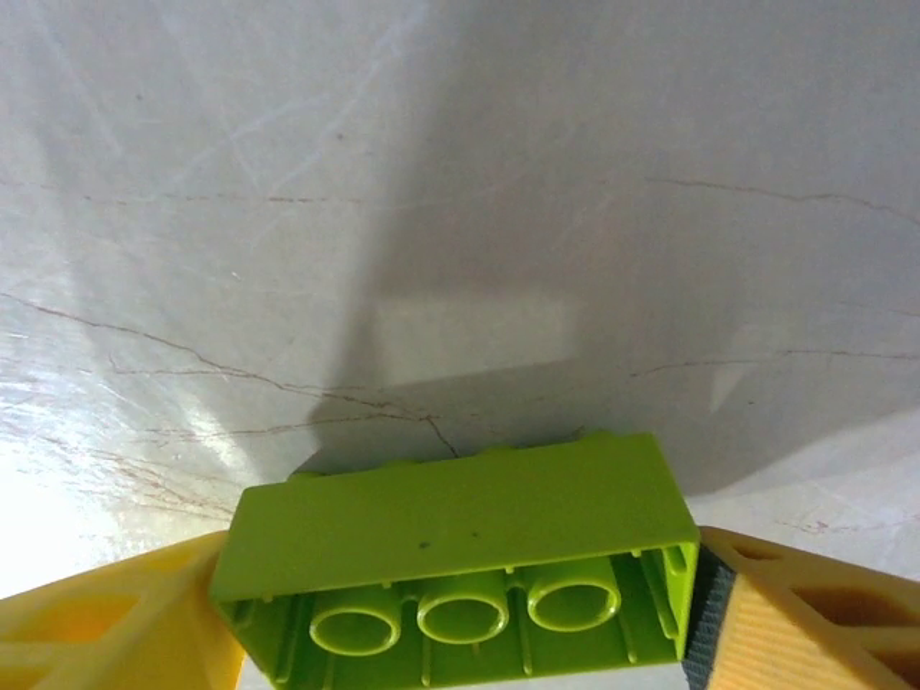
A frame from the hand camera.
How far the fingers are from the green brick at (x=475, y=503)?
0.7in
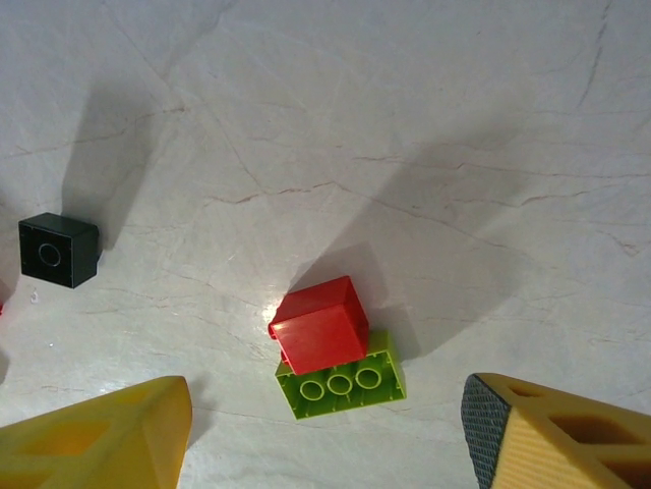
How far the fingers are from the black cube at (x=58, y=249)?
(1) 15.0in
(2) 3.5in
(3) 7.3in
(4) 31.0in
(3)
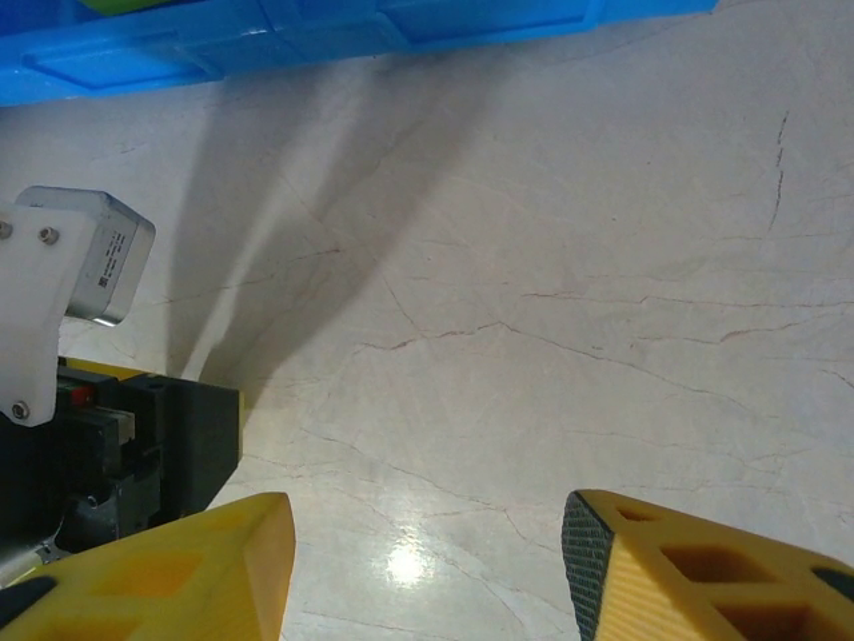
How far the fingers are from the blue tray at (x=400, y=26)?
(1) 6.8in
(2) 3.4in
(1)
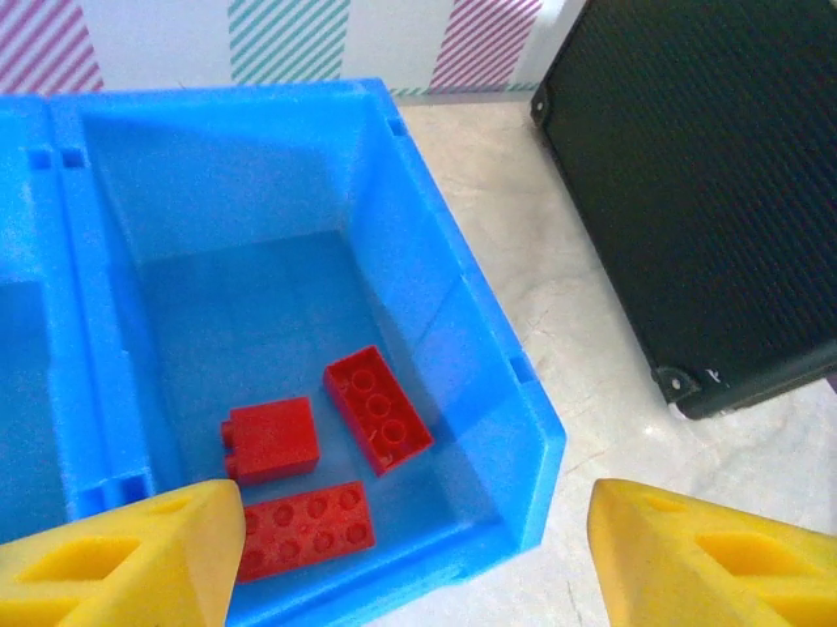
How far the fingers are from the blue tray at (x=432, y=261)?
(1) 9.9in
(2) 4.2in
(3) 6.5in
(3)
